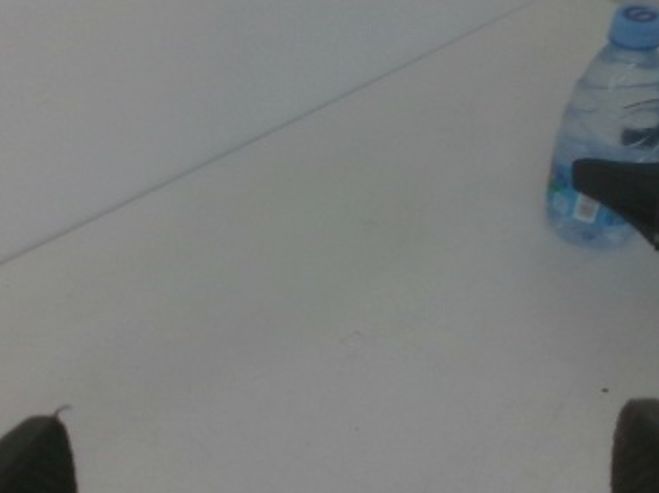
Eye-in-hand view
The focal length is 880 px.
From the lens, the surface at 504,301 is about 59.5cm away.
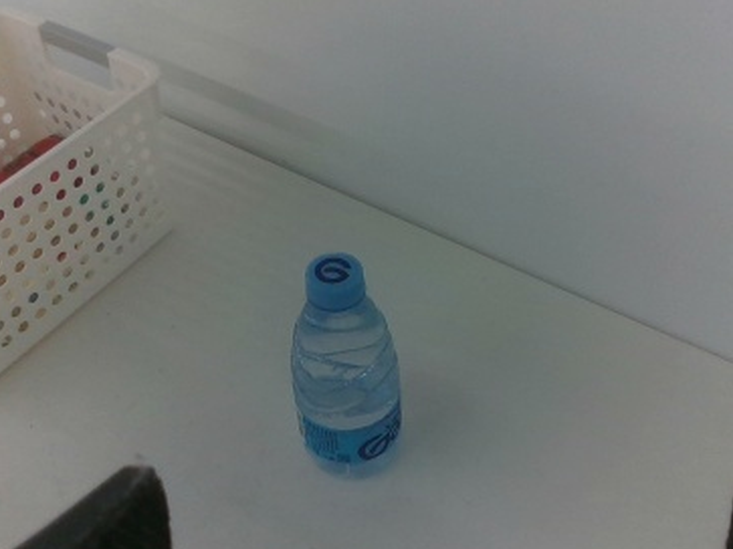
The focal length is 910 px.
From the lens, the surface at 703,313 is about 64.6cm away.
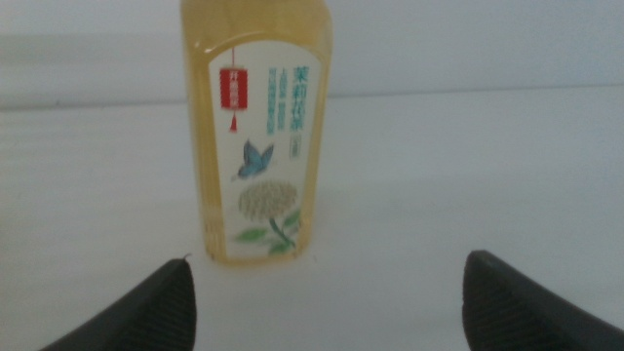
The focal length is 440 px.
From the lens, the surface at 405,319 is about 23.0cm away.
